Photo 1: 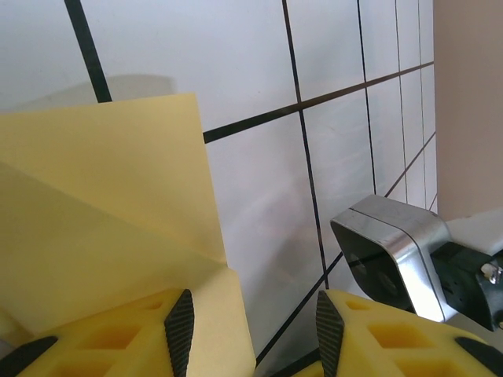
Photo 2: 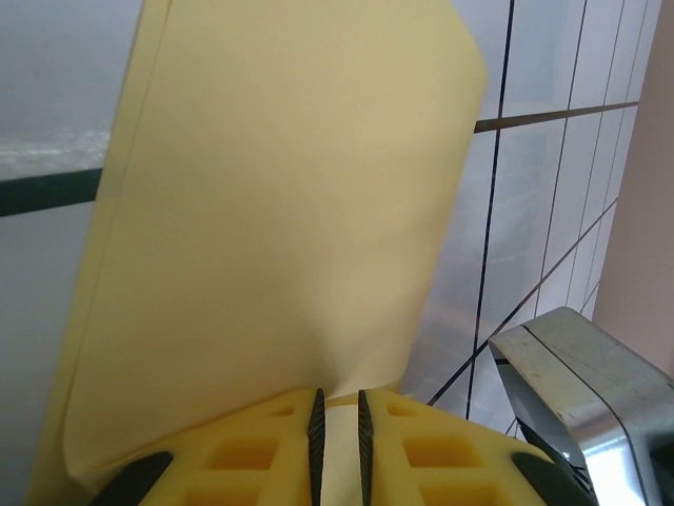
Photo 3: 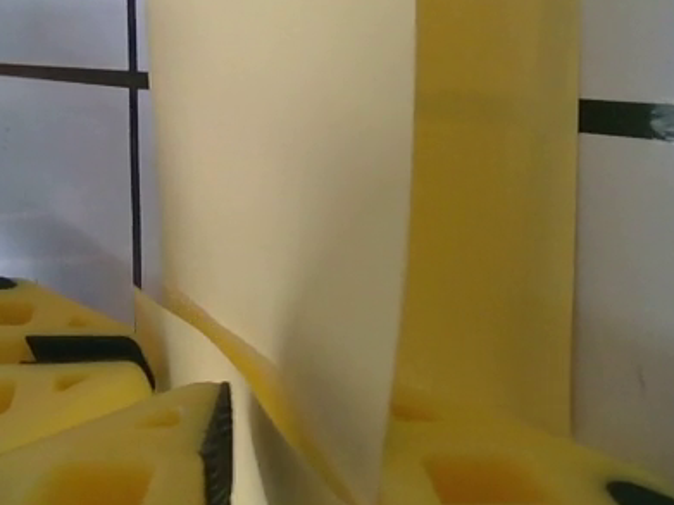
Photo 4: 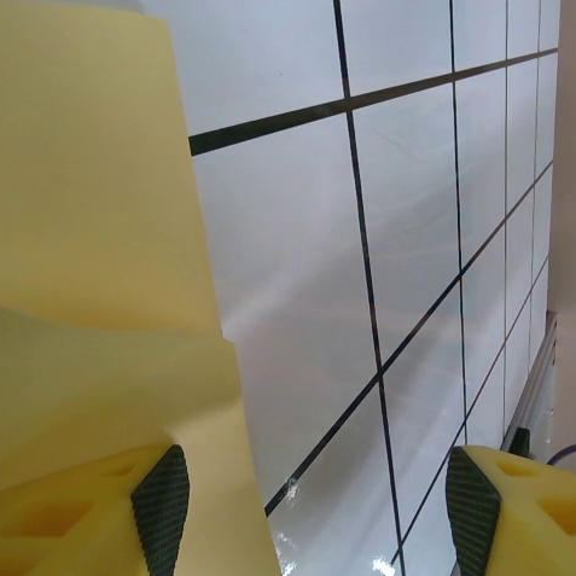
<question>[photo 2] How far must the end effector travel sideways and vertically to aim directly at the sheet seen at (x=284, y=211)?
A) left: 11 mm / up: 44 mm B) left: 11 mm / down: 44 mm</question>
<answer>A) left: 11 mm / up: 44 mm</answer>
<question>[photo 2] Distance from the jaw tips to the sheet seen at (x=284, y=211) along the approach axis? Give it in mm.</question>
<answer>6 mm</answer>
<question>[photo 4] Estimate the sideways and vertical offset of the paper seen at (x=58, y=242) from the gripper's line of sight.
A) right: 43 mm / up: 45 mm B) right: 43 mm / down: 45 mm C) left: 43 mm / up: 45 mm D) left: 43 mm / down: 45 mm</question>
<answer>C) left: 43 mm / up: 45 mm</answer>
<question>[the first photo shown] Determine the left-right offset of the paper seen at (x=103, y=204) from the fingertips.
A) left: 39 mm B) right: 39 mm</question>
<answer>A) left: 39 mm</answer>
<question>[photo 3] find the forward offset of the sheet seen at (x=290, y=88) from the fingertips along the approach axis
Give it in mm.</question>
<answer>27 mm</answer>
